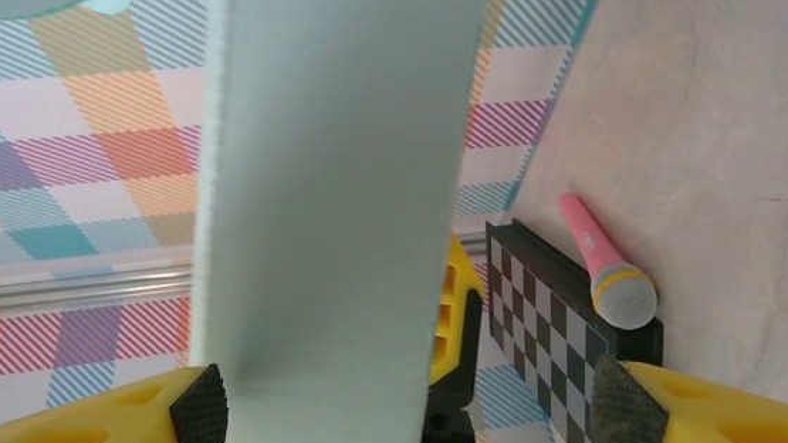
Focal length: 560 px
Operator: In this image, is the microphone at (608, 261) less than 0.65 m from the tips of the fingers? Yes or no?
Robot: Yes.
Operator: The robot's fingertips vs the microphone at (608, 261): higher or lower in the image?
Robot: Lower.
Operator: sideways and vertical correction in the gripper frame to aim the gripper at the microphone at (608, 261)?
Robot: Right: 0.182 m; down: 0.209 m.
